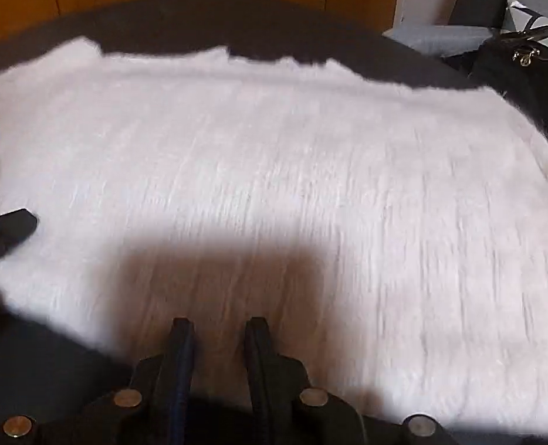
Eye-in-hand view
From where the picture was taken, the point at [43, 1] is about 528 millimetres away.
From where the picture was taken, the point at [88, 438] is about 52 millimetres away.
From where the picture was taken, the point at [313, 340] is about 110 millimetres away.
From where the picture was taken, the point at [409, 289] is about 122 millimetres away.
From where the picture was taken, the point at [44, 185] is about 143 millimetres away.
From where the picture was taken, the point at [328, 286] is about 121 millimetres away.
